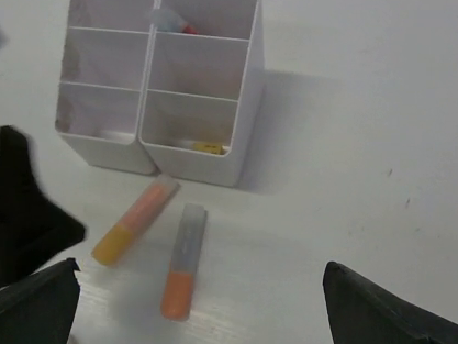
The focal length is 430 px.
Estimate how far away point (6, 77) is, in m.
0.57
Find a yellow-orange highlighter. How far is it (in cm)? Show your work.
Location: (148, 204)
Edge pixels: (99, 261), (172, 179)
Span in the image = sqrt((172 - 99)^2 + (261 - 179)^2) = 110 px
Actual span ≈ 11.5 cm
Depth = focal length * actual span / span in the image = 430 * 11.5 / 110 = 45.0 cm
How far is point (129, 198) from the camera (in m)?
0.48
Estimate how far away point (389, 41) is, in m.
0.50
